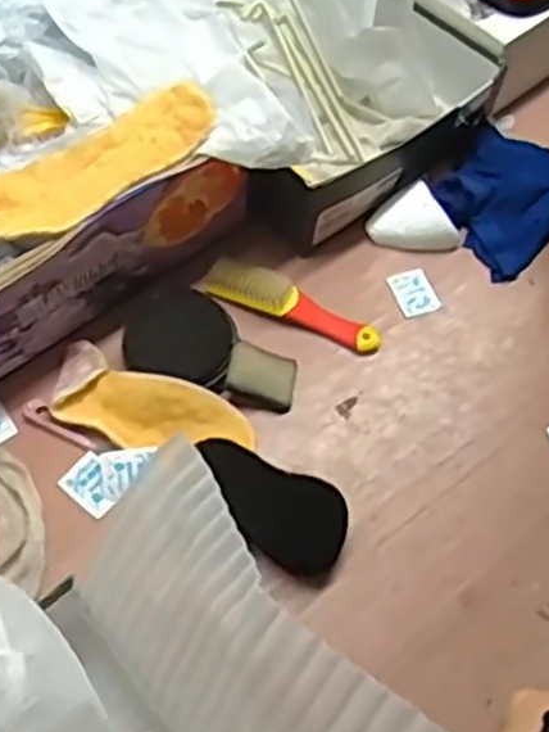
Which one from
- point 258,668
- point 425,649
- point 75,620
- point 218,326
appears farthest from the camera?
point 218,326

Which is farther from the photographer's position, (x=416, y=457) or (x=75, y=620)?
(x=416, y=457)

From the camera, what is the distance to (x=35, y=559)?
670 mm

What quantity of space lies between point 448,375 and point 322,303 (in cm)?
12.6

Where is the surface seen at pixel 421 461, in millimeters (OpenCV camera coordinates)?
(115, 73, 721)

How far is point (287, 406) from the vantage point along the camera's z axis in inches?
29.25

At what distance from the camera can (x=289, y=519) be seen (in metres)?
0.681

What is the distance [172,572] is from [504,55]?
0.572m

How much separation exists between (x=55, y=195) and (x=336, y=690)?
0.402m

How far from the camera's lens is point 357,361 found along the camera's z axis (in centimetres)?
77.0

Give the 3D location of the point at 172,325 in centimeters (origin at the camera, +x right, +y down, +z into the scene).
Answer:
(-8.1, -3.3, 71.4)

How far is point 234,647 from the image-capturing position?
1.555 feet

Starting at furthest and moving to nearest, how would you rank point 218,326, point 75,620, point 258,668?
point 218,326 → point 75,620 → point 258,668

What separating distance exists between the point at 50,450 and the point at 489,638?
353 mm

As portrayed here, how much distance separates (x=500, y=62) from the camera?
0.817 meters

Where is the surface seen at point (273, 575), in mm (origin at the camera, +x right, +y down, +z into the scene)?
(0, 151, 682)

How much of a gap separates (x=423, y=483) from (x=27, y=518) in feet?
0.968

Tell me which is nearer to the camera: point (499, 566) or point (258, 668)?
point (258, 668)

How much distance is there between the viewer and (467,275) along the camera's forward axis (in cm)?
81.5

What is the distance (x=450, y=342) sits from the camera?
78.4 centimetres

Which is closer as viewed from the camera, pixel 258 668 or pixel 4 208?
pixel 258 668

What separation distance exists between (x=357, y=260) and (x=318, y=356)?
0.104 metres

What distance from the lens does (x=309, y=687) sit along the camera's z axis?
456mm
